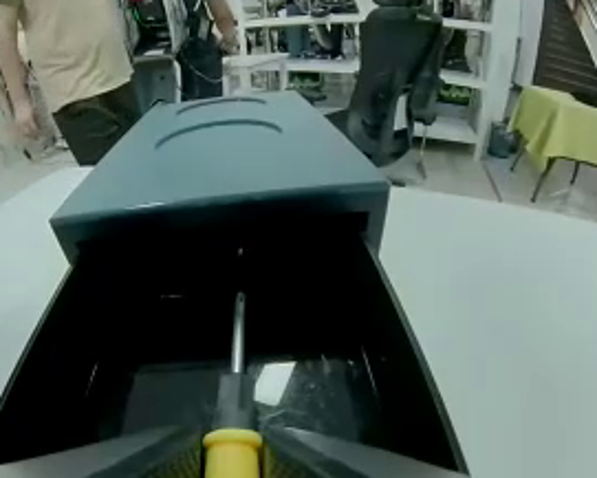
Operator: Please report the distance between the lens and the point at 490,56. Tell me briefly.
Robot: Somewhere near 2.41 meters.
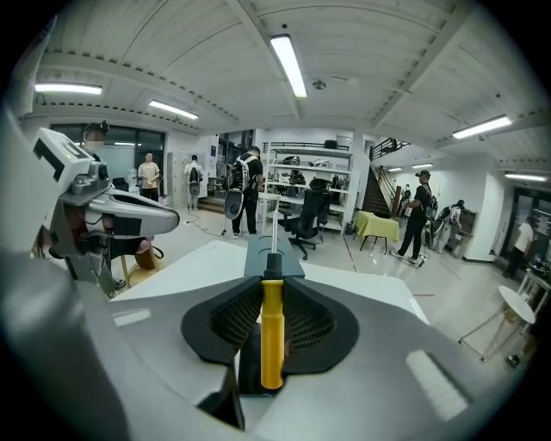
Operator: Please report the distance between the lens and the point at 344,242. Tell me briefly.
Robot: Somewhere near 2.47 meters.
